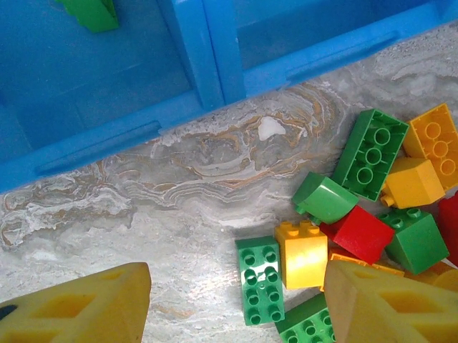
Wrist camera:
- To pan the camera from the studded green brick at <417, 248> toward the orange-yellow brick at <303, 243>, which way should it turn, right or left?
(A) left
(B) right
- (A) left
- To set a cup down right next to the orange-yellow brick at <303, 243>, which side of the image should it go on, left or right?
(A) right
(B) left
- (A) right
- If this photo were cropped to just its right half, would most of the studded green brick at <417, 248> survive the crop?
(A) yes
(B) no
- (A) yes
